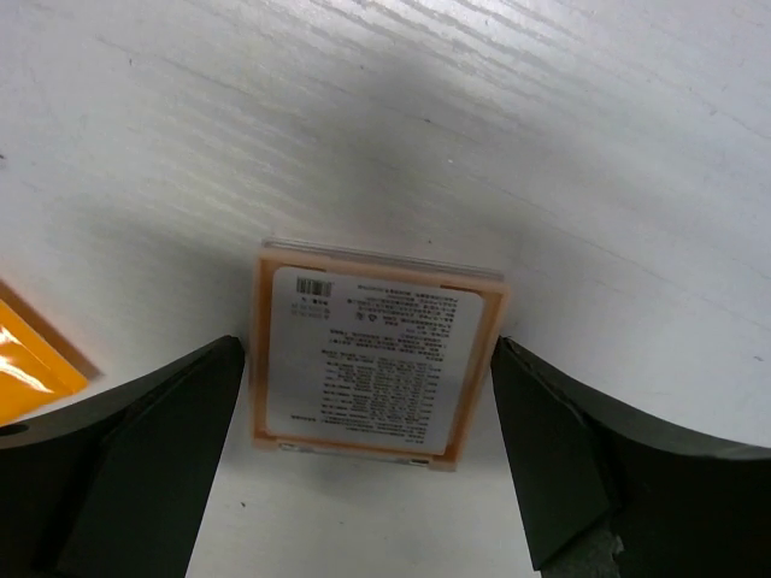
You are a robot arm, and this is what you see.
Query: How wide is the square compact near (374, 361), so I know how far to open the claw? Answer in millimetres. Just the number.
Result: 71
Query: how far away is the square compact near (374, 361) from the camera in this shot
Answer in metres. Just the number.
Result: 0.141
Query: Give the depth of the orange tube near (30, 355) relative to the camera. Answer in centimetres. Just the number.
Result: 14.1
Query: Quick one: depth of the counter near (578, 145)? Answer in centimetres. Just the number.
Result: 12.3
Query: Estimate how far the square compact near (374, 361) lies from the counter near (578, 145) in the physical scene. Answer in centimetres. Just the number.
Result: 8.2
